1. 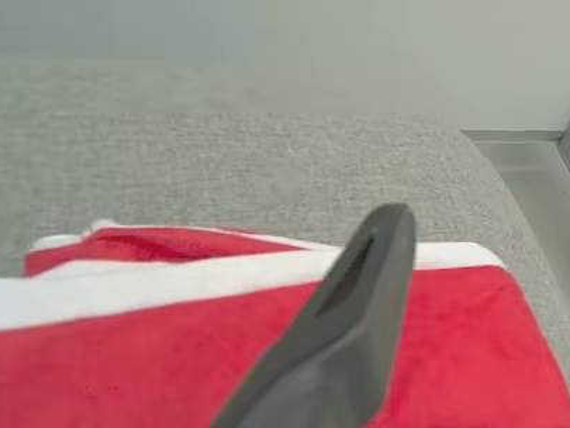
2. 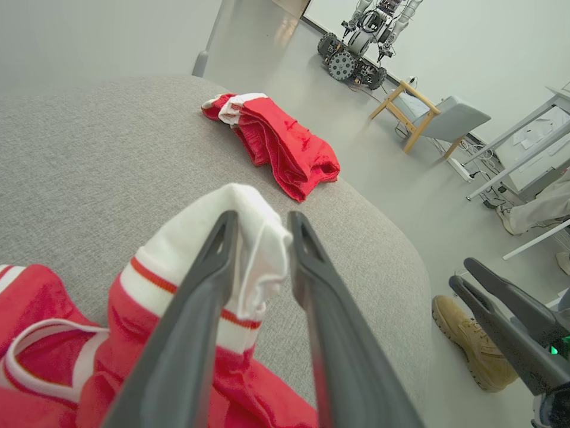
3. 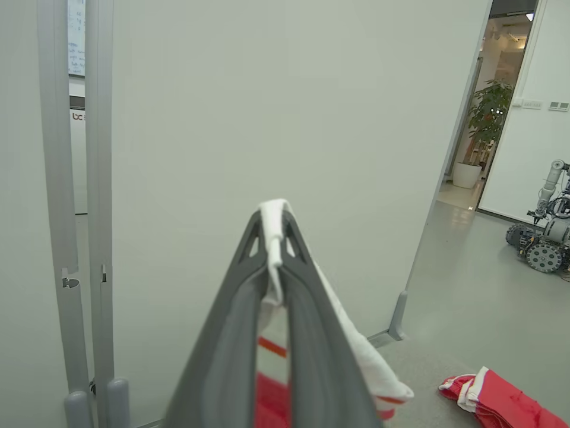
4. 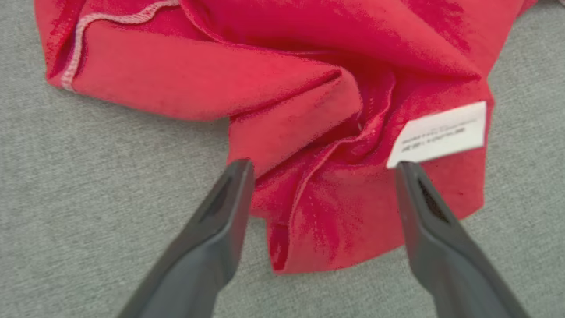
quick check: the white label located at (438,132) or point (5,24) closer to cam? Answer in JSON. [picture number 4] {"estimate": "white label located at (438,132)"}
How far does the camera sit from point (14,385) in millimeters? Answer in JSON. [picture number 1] {"estimate_mm": 158}
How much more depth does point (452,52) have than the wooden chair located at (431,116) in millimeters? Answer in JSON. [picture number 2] {"estimate_mm": 1060}
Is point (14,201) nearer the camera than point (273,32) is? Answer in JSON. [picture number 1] {"estimate": true}
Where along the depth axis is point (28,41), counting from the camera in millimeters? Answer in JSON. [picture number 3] {"estimate_mm": 333}
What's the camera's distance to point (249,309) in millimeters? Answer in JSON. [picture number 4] {"estimate_mm": 158}
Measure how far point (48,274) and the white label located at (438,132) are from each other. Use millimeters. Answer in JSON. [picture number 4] {"estimate_mm": 159}
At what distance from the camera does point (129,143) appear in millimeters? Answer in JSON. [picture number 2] {"estimate_mm": 262}
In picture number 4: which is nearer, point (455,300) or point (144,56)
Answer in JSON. {"estimate": "point (455,300)"}
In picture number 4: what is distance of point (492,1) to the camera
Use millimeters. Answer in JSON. {"estimate_mm": 162}
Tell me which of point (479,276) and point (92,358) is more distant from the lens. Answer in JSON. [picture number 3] {"estimate": "point (479,276)"}
